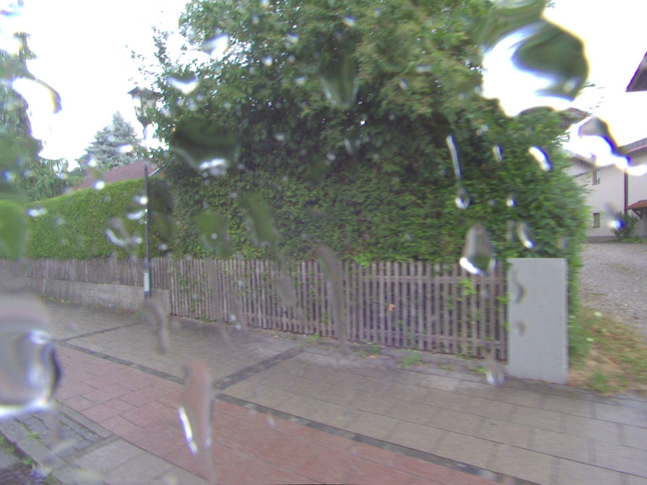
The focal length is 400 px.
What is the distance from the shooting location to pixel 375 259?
16.4 ft

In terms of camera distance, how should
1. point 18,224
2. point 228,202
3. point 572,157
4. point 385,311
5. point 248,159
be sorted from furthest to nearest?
point 18,224
point 228,202
point 248,159
point 385,311
point 572,157

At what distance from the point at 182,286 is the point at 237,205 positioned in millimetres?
2011

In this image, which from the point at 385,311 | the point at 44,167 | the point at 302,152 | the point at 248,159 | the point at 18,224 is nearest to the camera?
the point at 385,311

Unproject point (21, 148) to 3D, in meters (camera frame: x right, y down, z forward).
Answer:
(-13.53, -4.06, 17.55)

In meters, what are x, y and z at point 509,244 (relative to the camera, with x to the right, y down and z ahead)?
(1.94, 0.02, 4.18)

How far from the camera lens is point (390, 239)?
15.7 ft

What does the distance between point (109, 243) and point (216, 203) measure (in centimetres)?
339

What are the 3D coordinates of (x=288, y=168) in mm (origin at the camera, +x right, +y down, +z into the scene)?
(-479, -982, 5504)

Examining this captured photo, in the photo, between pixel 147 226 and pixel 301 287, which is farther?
pixel 147 226

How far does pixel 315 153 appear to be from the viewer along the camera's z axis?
534cm

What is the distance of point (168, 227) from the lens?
25.6 ft

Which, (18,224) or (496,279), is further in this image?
(18,224)

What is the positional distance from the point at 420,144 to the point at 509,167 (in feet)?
3.15

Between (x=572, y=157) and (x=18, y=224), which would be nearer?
(x=572, y=157)

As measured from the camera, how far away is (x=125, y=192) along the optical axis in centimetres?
785

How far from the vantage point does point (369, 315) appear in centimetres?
577

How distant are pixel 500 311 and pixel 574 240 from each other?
102cm

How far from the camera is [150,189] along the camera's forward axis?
7.51 metres

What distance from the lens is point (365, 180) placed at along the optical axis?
197 inches

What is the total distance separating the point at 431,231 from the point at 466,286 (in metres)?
0.72

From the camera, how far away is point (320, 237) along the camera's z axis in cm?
530

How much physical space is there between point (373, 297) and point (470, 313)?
45.6 inches
